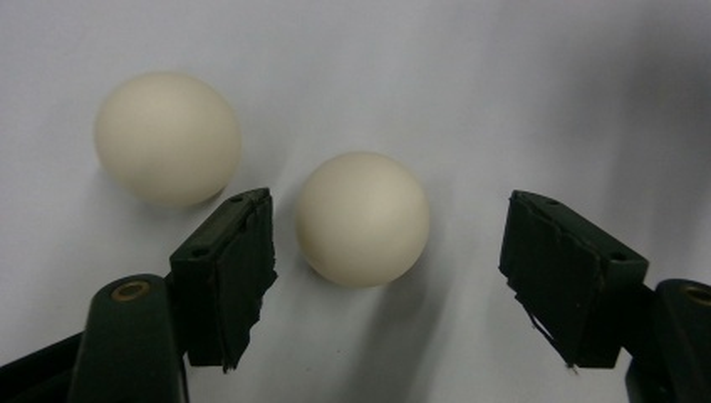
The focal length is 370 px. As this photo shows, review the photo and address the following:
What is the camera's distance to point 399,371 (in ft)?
0.388

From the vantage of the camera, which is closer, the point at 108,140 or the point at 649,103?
the point at 108,140

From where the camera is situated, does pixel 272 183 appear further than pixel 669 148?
No

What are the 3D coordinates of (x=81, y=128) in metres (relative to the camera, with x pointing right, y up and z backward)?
(-0.098, 0.026, -0.129)

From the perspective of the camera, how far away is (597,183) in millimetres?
147

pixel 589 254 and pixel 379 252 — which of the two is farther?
pixel 379 252

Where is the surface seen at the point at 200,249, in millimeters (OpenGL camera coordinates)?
(-28, -9, -67)

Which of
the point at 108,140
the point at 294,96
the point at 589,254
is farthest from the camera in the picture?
the point at 294,96

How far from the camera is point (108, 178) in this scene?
0.125 meters

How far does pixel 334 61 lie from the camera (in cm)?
14.9

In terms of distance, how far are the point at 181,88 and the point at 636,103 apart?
0.604 feet

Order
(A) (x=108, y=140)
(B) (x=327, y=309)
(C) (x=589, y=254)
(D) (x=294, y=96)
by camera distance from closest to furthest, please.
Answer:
1. (C) (x=589, y=254)
2. (A) (x=108, y=140)
3. (B) (x=327, y=309)
4. (D) (x=294, y=96)

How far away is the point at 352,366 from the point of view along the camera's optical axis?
11.7cm

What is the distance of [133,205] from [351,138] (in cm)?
8.0

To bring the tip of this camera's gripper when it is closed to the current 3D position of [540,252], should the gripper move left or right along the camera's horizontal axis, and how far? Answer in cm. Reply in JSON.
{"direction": "right", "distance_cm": 3.3}

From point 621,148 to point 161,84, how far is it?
0.175 metres

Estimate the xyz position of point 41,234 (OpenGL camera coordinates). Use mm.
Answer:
(-103, -11, -118)

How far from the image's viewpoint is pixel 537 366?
0.124 meters

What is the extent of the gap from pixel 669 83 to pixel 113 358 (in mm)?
226

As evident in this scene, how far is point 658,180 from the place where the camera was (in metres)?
0.151

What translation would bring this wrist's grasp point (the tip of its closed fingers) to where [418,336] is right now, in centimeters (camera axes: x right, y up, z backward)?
(1.2, -3.8, -0.9)

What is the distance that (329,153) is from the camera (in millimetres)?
137

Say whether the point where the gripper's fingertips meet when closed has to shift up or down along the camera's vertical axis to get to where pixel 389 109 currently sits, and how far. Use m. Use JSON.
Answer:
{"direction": "up", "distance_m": 0.044}

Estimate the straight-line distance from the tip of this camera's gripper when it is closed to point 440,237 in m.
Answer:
0.029

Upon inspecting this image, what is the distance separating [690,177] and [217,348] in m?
0.192

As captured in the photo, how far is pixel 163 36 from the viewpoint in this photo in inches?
5.65
